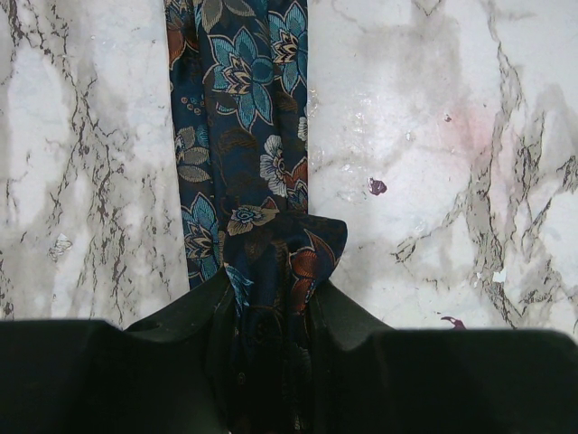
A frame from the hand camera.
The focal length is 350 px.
What distance is point [466, 124] from the camera at?
0.173 m
Measure how far point [536, 197] and point [122, 239] are from each other.
0.199 m
How much more depth does point [536, 197] have than point [196, 145]?
0.023 m
Point [176, 31] is how far from the camera?
0.153 m
